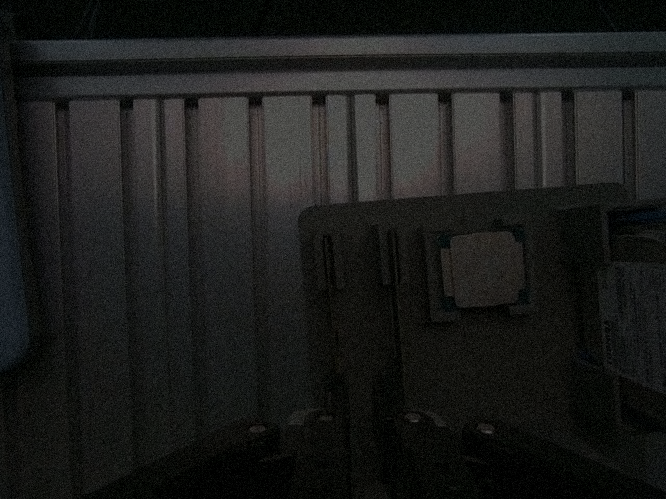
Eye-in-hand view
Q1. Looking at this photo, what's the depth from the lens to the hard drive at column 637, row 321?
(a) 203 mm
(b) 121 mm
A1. a

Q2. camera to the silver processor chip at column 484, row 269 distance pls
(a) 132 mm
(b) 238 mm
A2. b

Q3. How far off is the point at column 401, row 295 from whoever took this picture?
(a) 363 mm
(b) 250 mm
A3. b

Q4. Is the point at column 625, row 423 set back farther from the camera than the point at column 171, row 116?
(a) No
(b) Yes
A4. a

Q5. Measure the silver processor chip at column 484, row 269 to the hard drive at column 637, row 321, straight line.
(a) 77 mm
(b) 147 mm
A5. a

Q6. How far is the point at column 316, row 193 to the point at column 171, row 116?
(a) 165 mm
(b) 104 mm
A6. b

